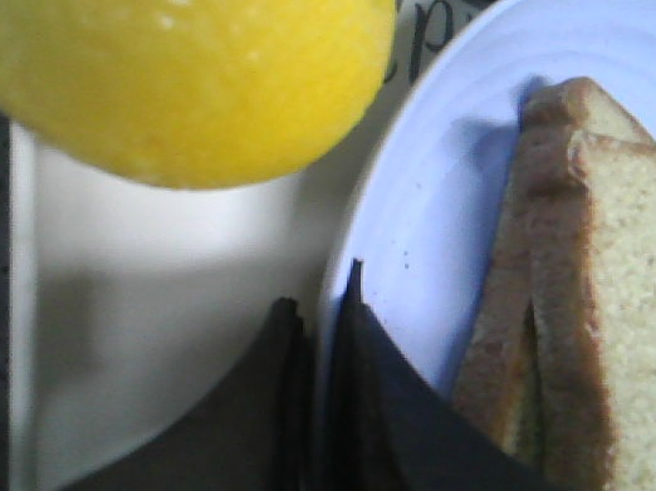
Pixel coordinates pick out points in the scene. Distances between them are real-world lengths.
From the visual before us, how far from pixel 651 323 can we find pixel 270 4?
12.0 cm

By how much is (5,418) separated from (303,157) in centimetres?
6.9

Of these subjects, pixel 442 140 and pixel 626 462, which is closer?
pixel 626 462

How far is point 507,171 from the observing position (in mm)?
184

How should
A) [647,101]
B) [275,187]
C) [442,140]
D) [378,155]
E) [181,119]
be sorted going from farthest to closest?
[647,101]
[442,140]
[275,187]
[378,155]
[181,119]

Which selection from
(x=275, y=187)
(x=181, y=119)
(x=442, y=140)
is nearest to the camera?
(x=181, y=119)

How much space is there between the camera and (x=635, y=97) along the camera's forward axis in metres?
0.201

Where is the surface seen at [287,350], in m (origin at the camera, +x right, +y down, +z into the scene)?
(-0.007, 0.017, 0.102)

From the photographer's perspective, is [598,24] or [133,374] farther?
[598,24]

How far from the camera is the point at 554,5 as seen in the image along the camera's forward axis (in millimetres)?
161

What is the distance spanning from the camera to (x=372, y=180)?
0.402ft

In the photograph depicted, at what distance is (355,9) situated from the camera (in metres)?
0.095

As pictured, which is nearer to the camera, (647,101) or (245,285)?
(245,285)

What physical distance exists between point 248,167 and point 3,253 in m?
0.050

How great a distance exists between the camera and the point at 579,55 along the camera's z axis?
0.609 feet

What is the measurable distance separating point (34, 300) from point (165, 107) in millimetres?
52

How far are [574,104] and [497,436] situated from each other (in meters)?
0.089

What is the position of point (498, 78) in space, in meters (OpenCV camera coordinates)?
(0.049, -0.048, 0.175)

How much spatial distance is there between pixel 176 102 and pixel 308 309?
0.250 feet

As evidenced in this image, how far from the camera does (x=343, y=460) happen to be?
9.7 centimetres

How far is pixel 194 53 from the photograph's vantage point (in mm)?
80

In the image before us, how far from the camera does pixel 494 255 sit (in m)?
0.175

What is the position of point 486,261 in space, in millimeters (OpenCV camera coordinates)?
(46, 5, 181)
